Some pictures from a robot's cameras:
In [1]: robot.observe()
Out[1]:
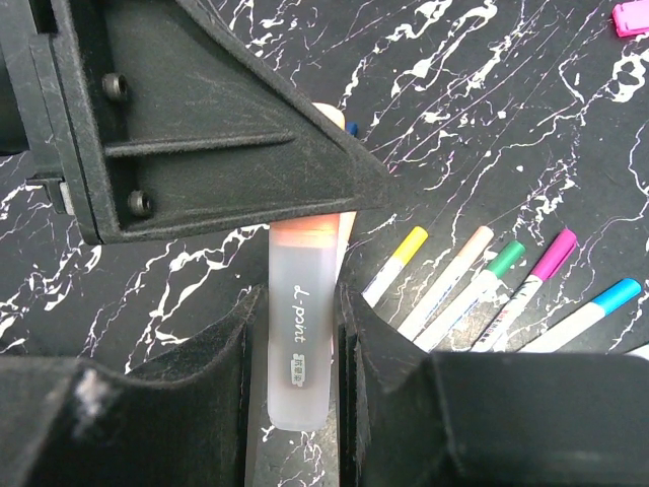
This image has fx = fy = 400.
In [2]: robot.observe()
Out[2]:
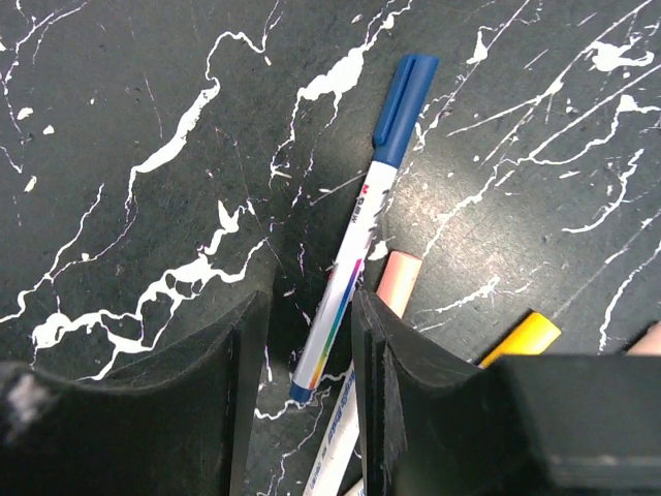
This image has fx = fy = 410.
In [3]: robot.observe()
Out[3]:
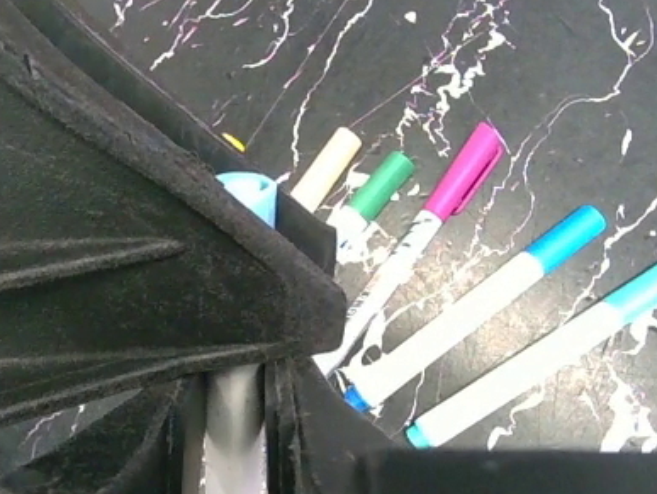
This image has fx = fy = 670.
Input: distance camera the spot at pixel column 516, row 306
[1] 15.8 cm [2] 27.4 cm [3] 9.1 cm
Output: [2]
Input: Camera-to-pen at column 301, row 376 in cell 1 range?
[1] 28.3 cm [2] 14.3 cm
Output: [2]
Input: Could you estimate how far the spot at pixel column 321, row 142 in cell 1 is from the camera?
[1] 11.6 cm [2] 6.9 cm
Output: [1]
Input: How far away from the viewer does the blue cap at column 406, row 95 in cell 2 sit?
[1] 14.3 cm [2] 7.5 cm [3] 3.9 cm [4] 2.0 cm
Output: [1]
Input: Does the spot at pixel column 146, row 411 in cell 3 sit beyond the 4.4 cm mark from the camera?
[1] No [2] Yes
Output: [2]
